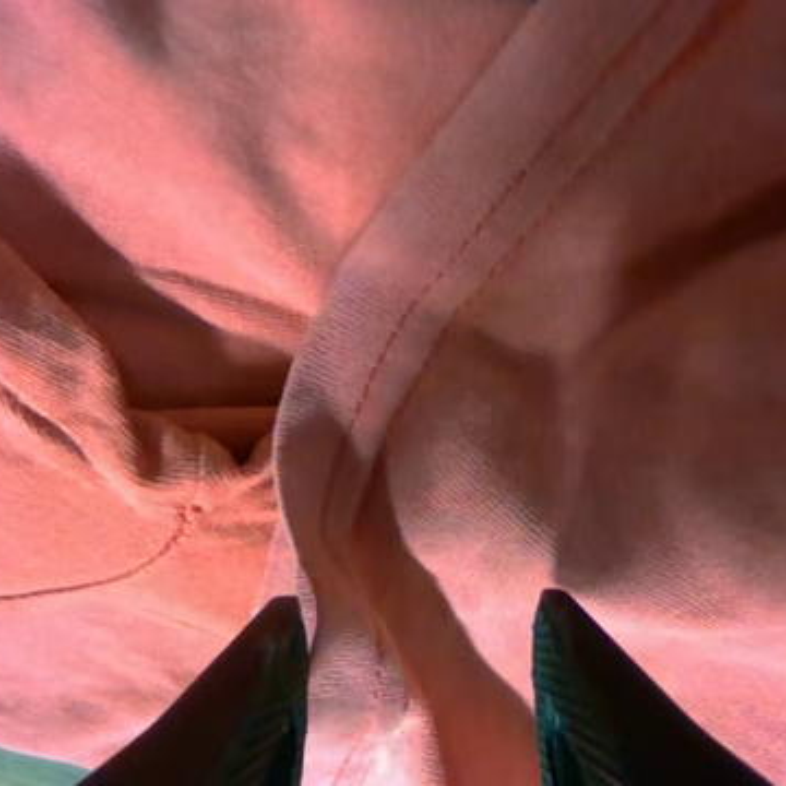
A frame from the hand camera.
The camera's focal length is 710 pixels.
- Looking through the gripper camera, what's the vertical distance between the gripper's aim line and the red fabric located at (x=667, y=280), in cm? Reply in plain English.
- You need 4.4 centimeters up.
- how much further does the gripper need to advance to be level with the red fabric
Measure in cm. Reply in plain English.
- The red fabric is 2.5 centimeters ahead.
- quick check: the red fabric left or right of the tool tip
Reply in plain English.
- Right.
